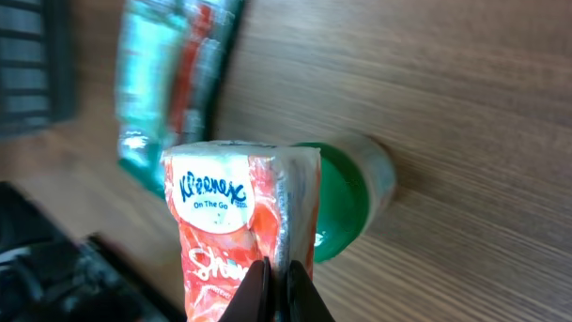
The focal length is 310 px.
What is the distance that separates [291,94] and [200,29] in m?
0.103

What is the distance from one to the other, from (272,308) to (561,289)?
19.0 cm

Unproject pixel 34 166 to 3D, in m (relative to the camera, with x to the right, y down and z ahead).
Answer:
(-0.533, 0.012, 0.623)

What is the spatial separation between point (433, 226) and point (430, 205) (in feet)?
0.050

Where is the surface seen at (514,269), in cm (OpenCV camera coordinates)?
(14.0, 6.7, 18.8)

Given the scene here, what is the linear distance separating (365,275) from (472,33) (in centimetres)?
18.3

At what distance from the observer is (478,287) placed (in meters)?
0.200

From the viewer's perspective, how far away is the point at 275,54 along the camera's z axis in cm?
25.3

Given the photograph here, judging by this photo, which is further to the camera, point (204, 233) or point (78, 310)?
point (78, 310)

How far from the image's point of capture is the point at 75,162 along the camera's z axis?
19.93 inches

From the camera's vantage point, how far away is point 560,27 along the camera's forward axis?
15.9 cm

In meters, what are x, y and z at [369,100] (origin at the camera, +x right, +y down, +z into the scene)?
(0.059, -0.043, 0.218)

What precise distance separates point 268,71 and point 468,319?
0.237m

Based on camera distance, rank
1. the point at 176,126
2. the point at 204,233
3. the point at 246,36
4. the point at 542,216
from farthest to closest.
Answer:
1. the point at 176,126
2. the point at 246,36
3. the point at 542,216
4. the point at 204,233

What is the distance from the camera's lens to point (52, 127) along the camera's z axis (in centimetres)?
53.3

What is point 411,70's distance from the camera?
200 mm

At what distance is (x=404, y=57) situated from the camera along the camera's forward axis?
0.201 metres

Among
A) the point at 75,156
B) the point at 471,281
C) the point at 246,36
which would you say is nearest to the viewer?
the point at 471,281

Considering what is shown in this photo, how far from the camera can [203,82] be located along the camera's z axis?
0.280 metres

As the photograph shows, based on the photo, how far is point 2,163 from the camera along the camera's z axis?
0.697 m

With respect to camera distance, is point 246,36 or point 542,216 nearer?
point 542,216

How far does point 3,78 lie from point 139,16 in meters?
0.234
